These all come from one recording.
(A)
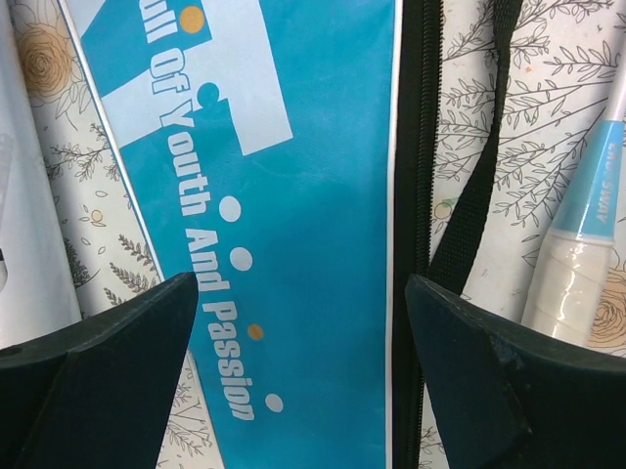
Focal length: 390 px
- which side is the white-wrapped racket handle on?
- Right.
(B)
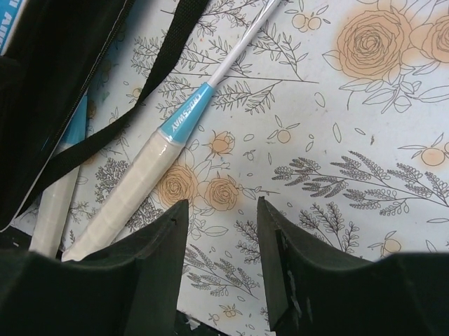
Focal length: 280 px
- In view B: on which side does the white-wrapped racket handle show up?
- Left.
